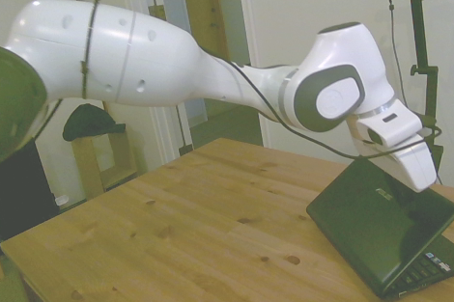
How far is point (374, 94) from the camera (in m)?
0.567
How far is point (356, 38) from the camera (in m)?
0.548
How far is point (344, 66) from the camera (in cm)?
53.8
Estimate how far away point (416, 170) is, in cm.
53.7
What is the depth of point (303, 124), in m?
0.528
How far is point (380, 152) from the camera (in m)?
0.621
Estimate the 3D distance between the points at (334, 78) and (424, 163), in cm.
17.8
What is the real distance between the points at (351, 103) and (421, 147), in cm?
12.0
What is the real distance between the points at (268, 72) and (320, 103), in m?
0.139
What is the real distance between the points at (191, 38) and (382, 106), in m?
0.297
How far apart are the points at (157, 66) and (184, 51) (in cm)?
3.6
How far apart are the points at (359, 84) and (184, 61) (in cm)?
24.5
